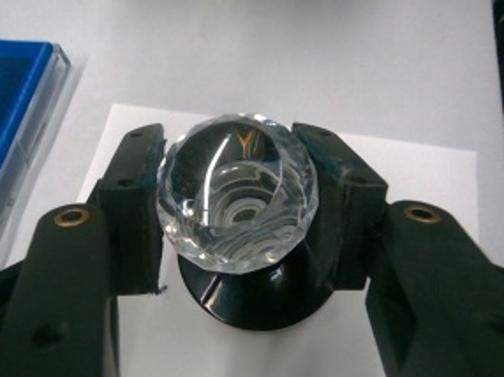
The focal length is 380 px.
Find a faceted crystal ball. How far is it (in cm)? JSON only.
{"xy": [237, 199], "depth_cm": 8.7}
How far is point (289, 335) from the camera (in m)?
0.127
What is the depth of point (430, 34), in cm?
16.5
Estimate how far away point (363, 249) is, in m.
0.080
